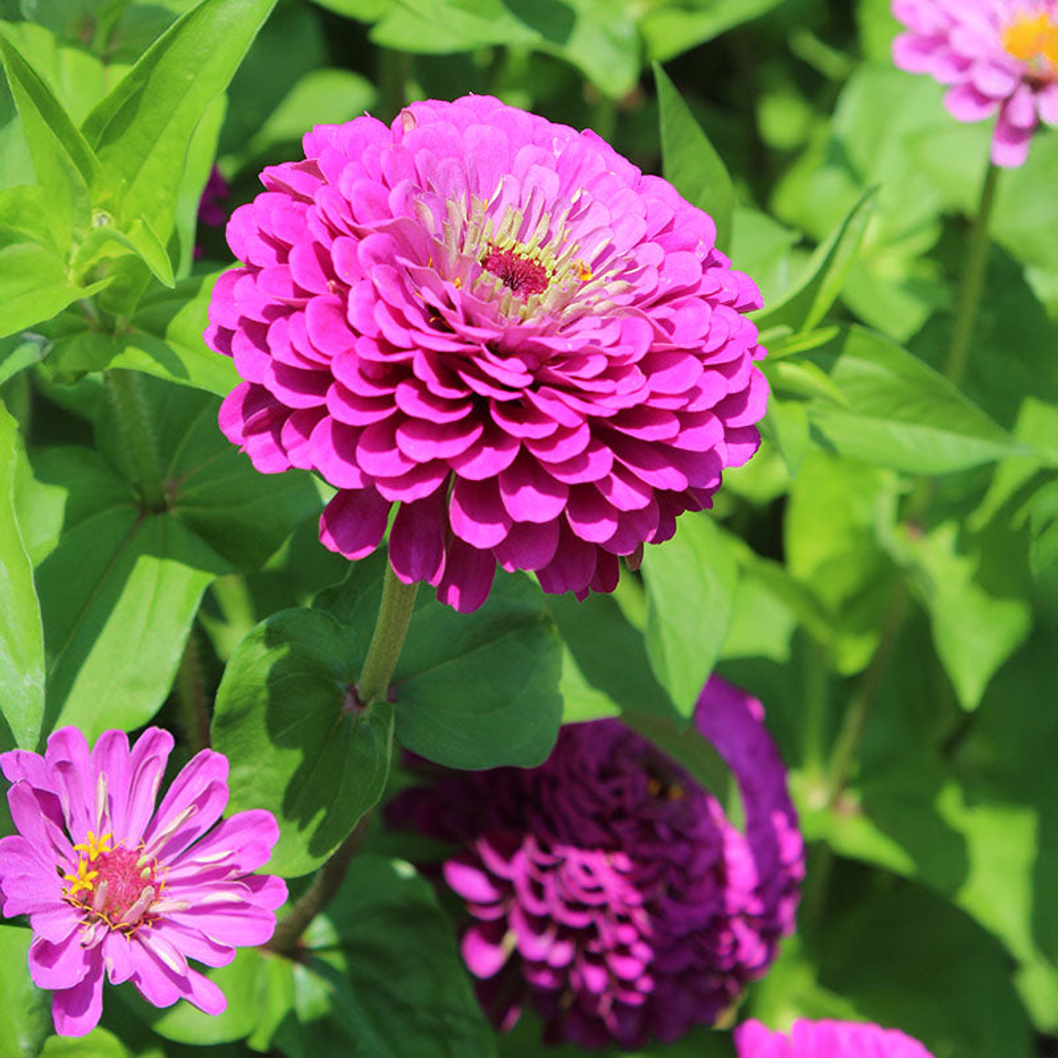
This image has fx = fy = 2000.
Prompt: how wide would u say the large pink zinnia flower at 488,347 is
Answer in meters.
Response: 0.088 meters

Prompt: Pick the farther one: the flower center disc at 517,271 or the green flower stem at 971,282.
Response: the green flower stem

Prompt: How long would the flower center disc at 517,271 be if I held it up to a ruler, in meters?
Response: 0.011 meters

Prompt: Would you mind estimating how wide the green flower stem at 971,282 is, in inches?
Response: 0.2 inches

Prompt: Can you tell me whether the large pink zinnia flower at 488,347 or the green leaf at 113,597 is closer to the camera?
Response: the large pink zinnia flower

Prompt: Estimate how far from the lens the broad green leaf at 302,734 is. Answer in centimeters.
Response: 35.6 centimeters

